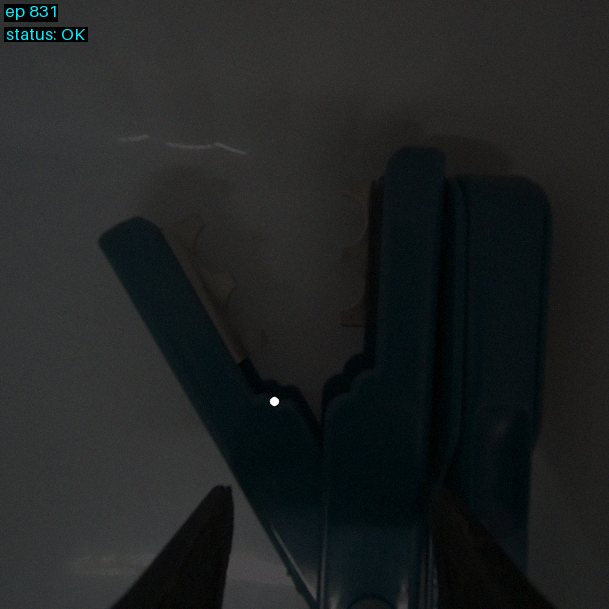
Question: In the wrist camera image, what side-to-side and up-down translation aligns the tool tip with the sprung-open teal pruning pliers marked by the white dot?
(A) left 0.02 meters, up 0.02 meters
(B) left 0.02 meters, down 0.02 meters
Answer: A

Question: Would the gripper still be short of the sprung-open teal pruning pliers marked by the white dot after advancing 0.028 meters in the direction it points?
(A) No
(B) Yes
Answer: A

